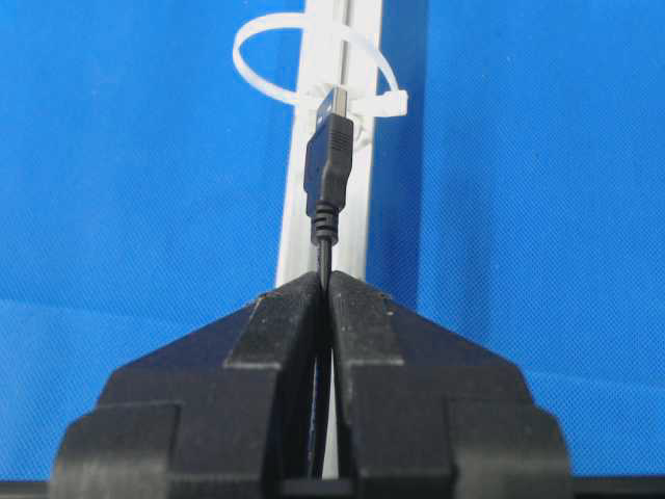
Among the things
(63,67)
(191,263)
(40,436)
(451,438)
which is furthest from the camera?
(63,67)

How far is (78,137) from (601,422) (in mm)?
224

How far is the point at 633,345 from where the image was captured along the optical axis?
9.85 inches

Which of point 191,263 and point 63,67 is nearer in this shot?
point 191,263

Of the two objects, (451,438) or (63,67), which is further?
(63,67)

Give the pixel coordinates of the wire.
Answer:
(328, 177)

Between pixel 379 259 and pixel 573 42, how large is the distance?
0.134 meters

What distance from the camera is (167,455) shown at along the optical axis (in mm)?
79

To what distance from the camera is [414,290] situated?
0.829ft

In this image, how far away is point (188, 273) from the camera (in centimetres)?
25.0

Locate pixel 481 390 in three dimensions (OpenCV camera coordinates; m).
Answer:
(0.020, 0.017, 0.088)

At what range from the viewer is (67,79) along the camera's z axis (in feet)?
0.898

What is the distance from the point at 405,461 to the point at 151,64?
0.241 meters

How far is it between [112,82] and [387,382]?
0.225 metres

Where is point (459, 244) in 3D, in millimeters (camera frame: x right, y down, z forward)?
(51, -5, 260)

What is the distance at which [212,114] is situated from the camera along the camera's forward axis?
0.893 ft

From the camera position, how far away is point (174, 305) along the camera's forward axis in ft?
0.807

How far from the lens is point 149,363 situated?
99 millimetres
